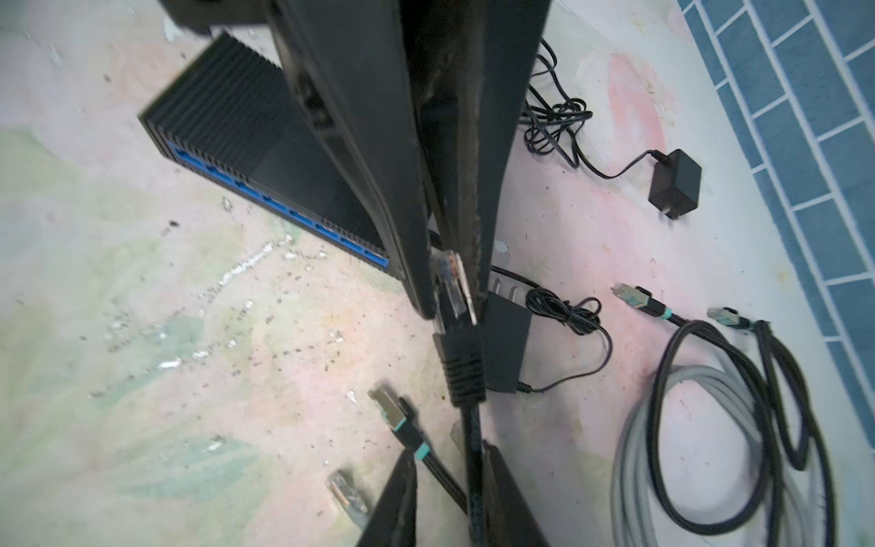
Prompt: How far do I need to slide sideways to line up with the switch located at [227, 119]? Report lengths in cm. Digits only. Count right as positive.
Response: -10.8

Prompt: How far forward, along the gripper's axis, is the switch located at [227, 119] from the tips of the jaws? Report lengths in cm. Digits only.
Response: 11.4

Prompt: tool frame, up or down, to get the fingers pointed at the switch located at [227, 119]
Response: up

